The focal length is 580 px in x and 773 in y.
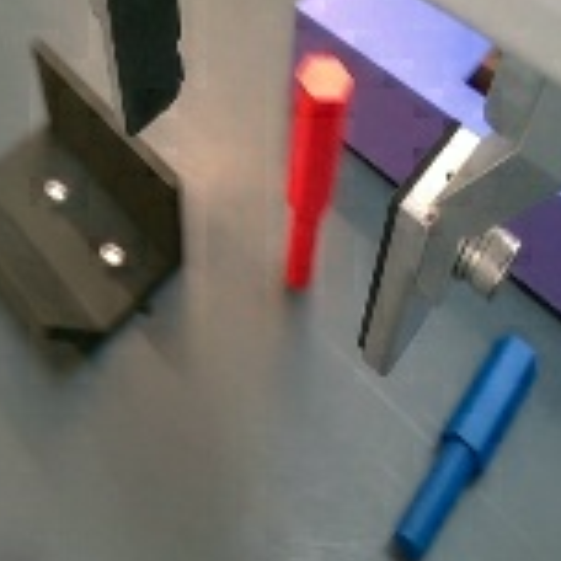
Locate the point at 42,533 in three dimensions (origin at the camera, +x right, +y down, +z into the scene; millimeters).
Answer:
(-106, 84, 243)

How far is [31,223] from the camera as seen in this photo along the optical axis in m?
0.314

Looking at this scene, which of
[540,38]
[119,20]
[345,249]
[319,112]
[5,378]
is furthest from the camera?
[345,249]

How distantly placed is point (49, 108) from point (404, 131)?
0.685 feet

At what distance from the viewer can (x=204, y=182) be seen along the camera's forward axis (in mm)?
349

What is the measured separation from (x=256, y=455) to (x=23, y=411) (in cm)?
11.5

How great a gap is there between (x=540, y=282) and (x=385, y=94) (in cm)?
11.3

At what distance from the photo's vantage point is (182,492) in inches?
10.17

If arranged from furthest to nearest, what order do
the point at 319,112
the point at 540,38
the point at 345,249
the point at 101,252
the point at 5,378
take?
the point at 345,249 → the point at 101,252 → the point at 5,378 → the point at 319,112 → the point at 540,38

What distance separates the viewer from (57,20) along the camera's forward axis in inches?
16.21

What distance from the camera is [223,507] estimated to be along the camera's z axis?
257 millimetres

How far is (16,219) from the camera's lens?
12.38 inches

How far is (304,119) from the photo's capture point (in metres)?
0.247

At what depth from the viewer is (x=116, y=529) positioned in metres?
0.247

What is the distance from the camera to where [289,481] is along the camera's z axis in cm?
26.6

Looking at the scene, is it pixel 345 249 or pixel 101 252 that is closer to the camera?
pixel 101 252

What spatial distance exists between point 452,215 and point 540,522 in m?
0.205

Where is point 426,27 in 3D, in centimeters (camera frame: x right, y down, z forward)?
(8.3, -10.9, 34.7)

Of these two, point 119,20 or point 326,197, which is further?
point 326,197

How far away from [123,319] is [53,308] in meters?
0.040

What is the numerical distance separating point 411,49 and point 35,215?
0.733 feet

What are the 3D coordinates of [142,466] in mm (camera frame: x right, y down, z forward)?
(-65, 66, 262)

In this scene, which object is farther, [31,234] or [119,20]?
[31,234]
